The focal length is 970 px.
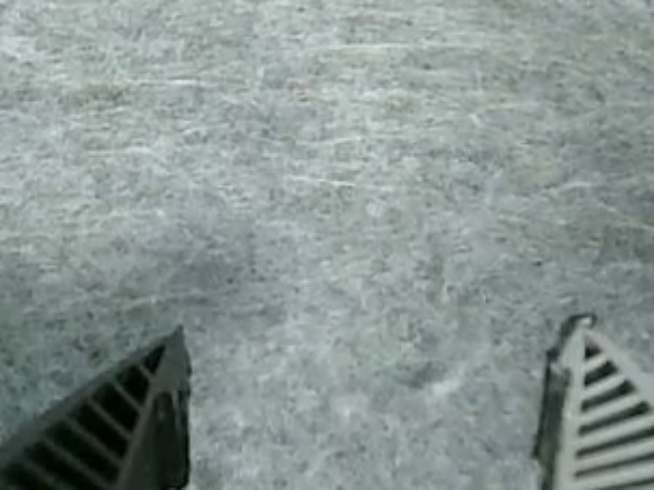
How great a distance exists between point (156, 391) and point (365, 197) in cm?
9.2

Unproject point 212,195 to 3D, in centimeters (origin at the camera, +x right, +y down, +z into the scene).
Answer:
(-2.3, -1.0, 19.5)

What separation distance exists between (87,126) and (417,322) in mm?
78

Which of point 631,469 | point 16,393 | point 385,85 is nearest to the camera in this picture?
point 631,469

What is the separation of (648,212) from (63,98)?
0.412 feet

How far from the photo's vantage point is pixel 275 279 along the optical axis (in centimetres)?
19.0

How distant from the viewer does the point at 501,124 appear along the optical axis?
21.7cm

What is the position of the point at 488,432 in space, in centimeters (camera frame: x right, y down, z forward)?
(3.0, 3.5, 18.4)

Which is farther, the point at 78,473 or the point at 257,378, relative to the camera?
the point at 257,378

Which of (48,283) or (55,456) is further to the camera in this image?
(48,283)

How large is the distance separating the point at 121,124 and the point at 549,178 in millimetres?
91

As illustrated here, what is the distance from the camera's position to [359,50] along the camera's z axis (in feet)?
0.717

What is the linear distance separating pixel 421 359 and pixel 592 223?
50mm

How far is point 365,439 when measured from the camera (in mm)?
179

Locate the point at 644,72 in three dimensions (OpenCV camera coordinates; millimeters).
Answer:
(73, -40, 231)

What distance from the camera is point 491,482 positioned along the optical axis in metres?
0.180

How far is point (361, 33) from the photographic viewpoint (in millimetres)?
221

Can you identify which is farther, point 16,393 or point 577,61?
point 577,61

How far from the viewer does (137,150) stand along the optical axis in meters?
0.196

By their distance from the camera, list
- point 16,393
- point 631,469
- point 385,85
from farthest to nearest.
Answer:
point 385,85
point 16,393
point 631,469

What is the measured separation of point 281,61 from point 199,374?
74 millimetres

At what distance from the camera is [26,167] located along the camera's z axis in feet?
0.623

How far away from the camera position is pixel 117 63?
20.5 centimetres
